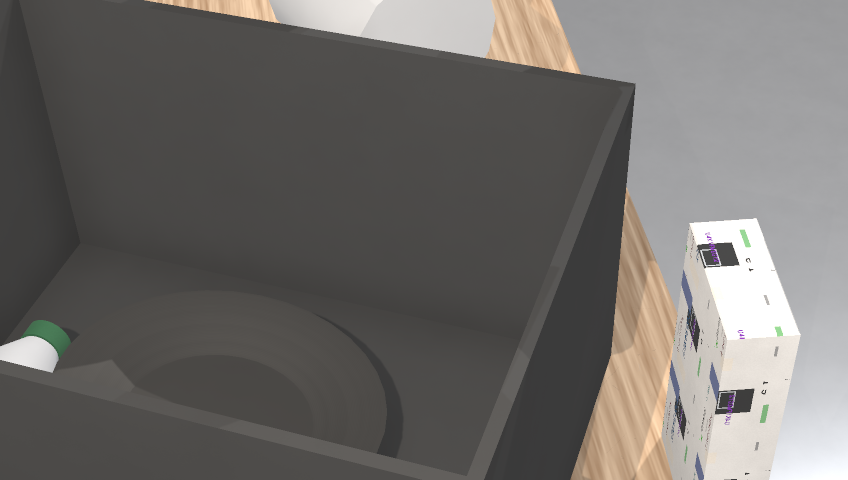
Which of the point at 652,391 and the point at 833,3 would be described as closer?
the point at 652,391

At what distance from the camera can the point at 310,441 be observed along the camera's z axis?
0.60 meters

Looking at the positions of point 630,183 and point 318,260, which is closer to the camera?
point 318,260

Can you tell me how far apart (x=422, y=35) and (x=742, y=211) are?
115.1cm

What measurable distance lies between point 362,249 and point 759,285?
0.30 m

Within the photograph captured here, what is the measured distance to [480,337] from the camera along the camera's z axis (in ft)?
3.10

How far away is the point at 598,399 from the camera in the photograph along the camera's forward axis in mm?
906

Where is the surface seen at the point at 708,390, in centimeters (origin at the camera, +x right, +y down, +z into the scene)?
(15.1, 8.0, 74.6)

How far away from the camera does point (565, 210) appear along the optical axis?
0.85m

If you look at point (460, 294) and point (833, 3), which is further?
point (833, 3)

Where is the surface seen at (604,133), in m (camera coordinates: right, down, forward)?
(0.097, -0.057, 0.754)

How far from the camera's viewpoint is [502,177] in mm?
854

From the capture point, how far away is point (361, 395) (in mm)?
869

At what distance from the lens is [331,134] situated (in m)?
0.88

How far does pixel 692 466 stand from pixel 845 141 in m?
1.38

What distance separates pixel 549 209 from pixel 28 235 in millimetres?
359

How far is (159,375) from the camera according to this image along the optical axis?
2.873ft
